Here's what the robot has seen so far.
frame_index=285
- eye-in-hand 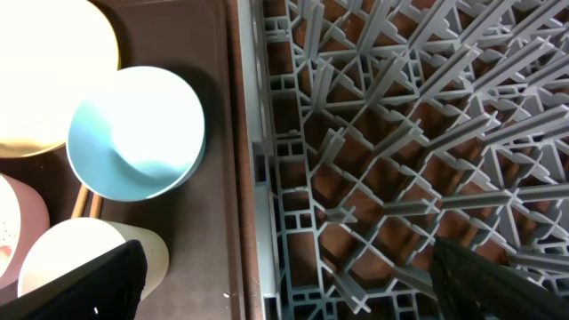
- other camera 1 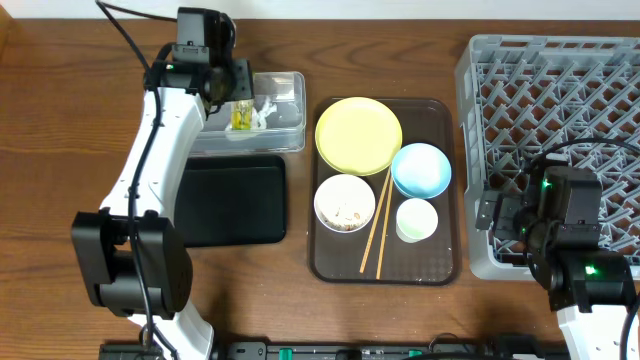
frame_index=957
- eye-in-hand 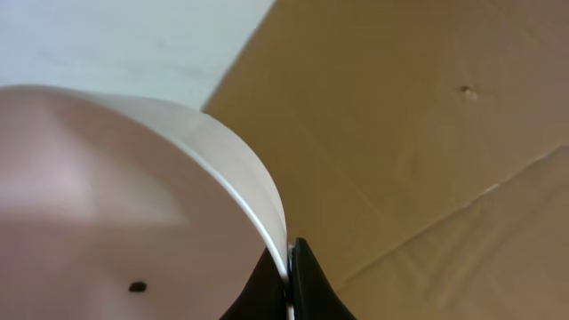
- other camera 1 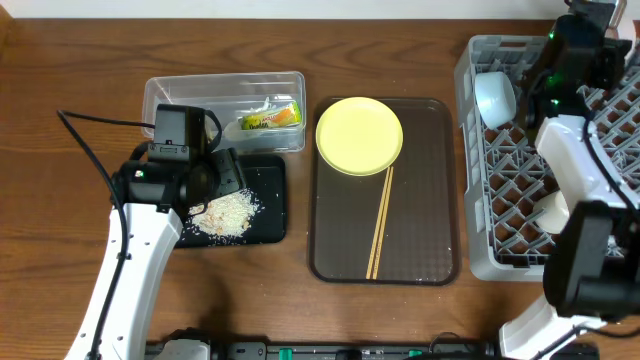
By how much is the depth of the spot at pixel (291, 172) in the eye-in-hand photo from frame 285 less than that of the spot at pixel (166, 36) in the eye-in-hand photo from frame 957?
8.3 centimeters
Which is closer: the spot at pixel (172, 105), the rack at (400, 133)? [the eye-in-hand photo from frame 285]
the rack at (400, 133)
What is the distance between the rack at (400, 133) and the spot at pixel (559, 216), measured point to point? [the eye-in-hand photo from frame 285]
17.3 centimeters
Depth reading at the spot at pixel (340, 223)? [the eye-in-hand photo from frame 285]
25.0 centimeters
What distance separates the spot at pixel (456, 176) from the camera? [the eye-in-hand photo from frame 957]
39.8 centimeters
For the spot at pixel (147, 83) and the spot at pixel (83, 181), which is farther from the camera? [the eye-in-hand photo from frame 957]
the spot at pixel (147, 83)
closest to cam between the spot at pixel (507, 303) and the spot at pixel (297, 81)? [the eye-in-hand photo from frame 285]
the spot at pixel (507, 303)
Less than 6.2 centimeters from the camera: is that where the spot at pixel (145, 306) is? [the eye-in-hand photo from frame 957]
no
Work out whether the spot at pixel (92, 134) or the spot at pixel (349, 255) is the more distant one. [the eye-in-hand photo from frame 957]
the spot at pixel (349, 255)
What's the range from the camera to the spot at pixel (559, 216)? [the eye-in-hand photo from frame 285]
24.8 centimeters
